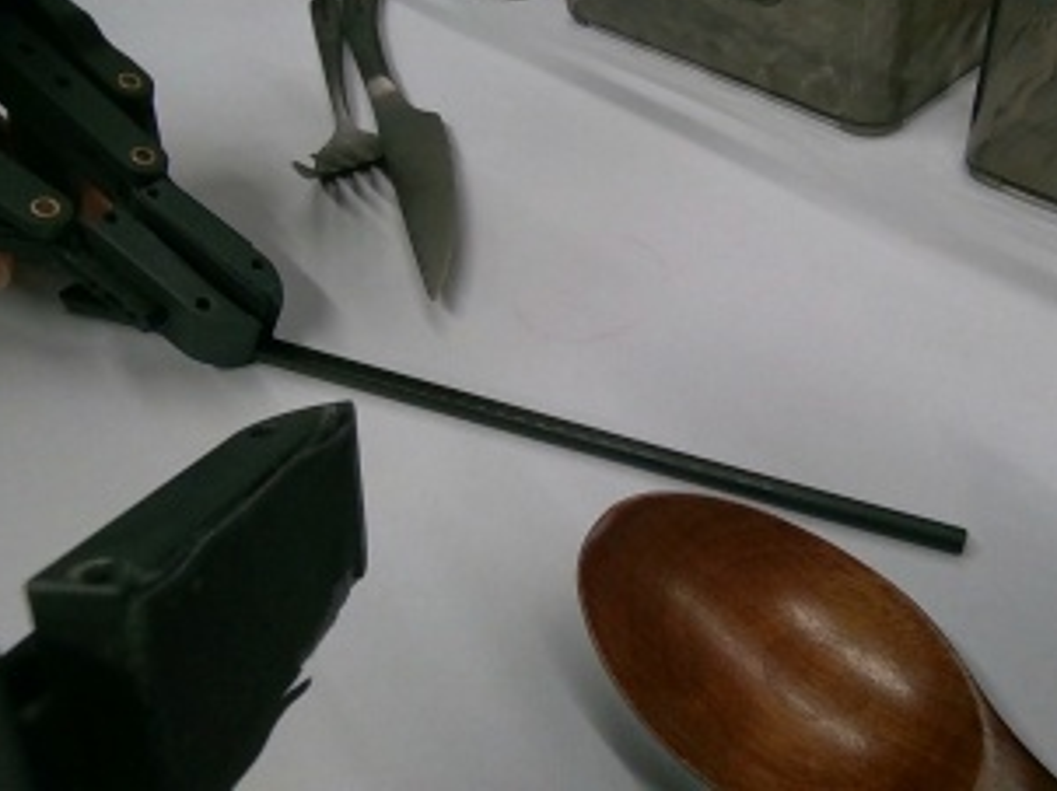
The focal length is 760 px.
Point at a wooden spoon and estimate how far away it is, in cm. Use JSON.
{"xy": [789, 673], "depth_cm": 10.9}
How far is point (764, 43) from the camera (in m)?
0.225
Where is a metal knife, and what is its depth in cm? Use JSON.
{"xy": [414, 131], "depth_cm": 24.6}
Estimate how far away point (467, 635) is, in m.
0.134
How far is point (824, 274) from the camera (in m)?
0.182
